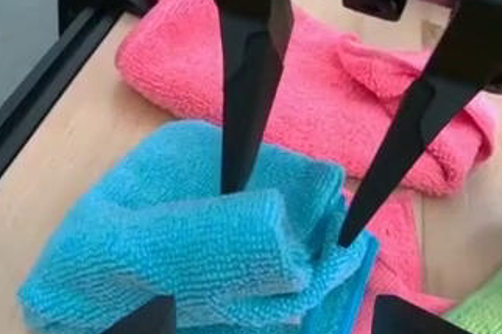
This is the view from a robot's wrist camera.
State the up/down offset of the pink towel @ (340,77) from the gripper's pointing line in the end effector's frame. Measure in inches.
Up 1.3 inches.
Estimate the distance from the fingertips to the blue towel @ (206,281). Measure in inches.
1.5 inches.
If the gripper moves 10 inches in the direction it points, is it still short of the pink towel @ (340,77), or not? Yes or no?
No.
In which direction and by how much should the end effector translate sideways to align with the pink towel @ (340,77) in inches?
Right 1.9 inches.
